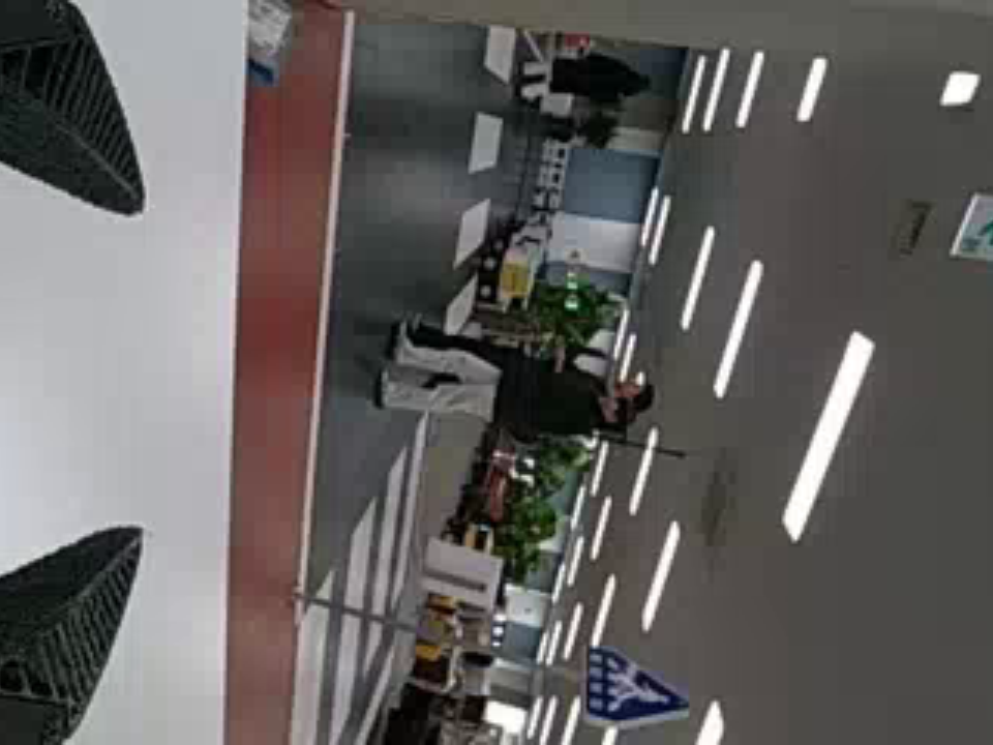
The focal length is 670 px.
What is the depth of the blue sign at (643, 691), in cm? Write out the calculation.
Actual size ≈ 48.0 cm
Edge pixels: (581, 683), (683, 697)
Size in pixels = √((683 − 581)² + (697 − 683)²) = 103 px
Distance = focal length × actual size ÷ size in pixels = 670 × 48.0 ÷ 103 = 312.2 cm
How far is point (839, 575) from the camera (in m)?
3.413
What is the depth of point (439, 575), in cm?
778.9
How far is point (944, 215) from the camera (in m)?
3.100
